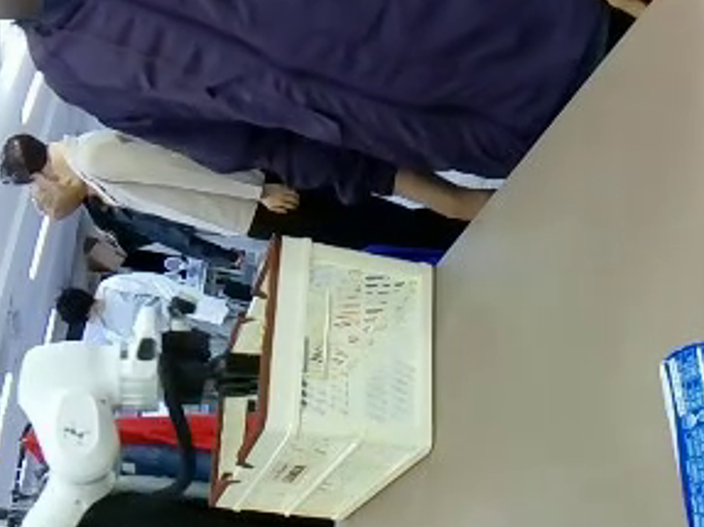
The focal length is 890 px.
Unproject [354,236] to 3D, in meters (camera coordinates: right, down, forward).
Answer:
(0.007, -0.094, 3.017)

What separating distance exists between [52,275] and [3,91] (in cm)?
200.1

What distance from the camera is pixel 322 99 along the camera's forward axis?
3.026 ft

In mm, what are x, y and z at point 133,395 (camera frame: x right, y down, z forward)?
(-270, 157, 1058)

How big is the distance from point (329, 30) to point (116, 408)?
52.7 cm

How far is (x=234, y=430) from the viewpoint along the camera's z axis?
4.224ft

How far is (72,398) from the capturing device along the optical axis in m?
1.003

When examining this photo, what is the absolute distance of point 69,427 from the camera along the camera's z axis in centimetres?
98.2

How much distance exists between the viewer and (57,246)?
24.612ft

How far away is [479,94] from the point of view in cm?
91.3

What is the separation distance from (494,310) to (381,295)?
199 millimetres

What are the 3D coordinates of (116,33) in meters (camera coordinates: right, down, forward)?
(-0.247, -0.246, 0.892)

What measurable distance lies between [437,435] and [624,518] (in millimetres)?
406

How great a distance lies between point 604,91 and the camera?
0.762 metres

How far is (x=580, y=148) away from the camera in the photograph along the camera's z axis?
783 mm

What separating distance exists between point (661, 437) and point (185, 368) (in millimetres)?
651

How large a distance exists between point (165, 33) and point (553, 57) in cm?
39.6

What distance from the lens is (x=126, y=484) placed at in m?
2.237
